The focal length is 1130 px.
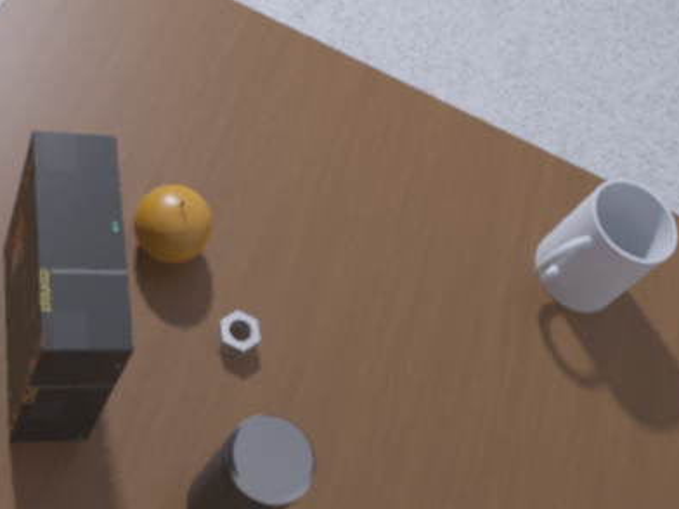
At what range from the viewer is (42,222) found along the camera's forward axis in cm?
75.4

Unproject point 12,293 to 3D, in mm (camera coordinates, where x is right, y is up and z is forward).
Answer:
(-250, -30, 859)

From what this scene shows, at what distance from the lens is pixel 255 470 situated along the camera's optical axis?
786 millimetres

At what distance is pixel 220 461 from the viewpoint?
2.623 ft

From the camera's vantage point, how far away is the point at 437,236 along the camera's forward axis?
110.0 centimetres

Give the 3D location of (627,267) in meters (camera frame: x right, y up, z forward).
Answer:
(0.262, -0.012, 1.044)

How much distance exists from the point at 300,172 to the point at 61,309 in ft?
1.29

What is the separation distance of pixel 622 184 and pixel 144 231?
45.4 cm

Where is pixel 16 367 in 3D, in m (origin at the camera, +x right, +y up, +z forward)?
(-0.237, -0.083, 0.826)

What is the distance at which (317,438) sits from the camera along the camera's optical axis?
95.2 cm

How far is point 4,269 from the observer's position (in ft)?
3.01

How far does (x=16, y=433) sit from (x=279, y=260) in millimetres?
291

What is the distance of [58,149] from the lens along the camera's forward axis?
2.575ft

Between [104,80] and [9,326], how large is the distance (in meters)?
0.28

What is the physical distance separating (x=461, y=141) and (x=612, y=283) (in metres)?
0.22

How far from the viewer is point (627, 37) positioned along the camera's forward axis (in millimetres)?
2764

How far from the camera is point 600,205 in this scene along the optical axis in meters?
1.11
